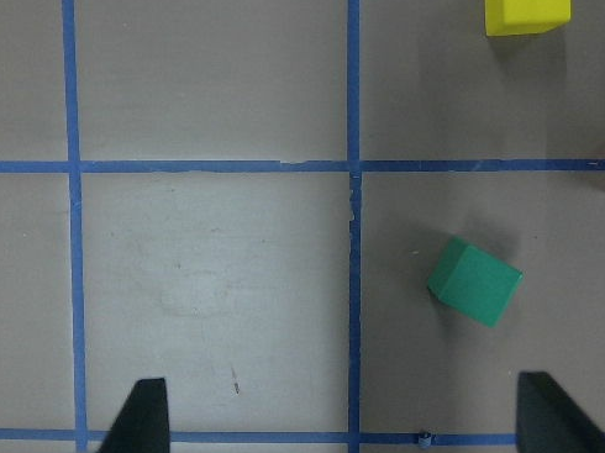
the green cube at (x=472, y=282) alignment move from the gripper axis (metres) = 0.122 to the right / 0.050 down
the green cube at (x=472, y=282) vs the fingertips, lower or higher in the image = higher
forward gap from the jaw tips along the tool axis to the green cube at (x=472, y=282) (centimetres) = 27.4
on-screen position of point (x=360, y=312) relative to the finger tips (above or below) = above
